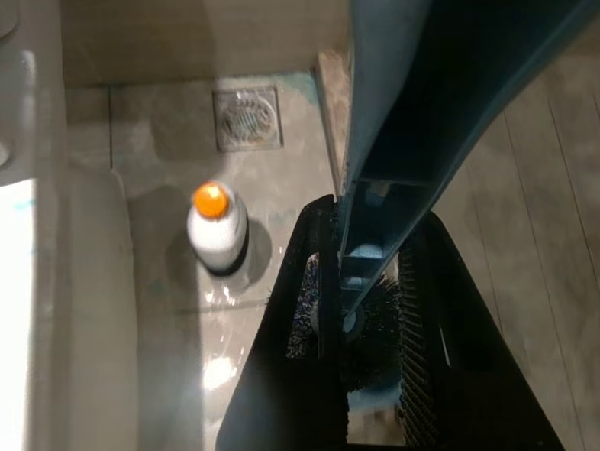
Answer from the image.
Measured across, the floor drain comes to 96 mm.
